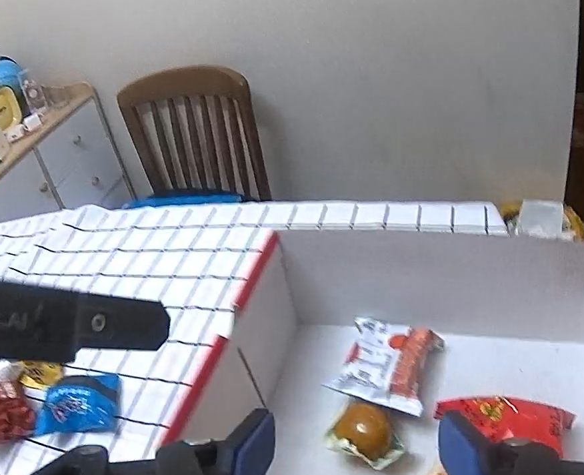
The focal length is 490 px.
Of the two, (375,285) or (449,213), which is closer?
(375,285)

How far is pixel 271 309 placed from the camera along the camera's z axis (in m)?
0.391

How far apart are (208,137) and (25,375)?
935 millimetres

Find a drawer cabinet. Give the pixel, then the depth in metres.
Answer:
(56, 164), 1.175 metres

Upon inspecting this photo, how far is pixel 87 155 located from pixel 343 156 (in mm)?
709

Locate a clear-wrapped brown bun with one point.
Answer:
[366,432]

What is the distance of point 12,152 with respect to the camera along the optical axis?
3.520 ft

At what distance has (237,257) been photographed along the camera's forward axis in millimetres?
560

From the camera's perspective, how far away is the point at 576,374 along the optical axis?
13.34 inches

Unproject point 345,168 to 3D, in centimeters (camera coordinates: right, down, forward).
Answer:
(14.1, -18.7, 132.7)

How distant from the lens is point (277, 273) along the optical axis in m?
0.401

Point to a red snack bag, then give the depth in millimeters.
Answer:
(509, 417), 265 millimeters

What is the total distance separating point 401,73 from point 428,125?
153 mm

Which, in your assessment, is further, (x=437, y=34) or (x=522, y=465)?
(x=437, y=34)

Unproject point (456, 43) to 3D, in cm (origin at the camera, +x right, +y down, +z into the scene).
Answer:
(36.5, -46.4, 105.4)

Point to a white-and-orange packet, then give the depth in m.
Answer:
[389,364], 0.352 m

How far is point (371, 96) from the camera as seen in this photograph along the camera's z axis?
1.187 m

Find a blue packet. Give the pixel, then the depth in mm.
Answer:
[79,404], 388 mm

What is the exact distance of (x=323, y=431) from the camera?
356 millimetres

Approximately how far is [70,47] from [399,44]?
904 millimetres

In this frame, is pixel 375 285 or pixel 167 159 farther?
pixel 167 159

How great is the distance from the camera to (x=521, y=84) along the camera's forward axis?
107.0 centimetres
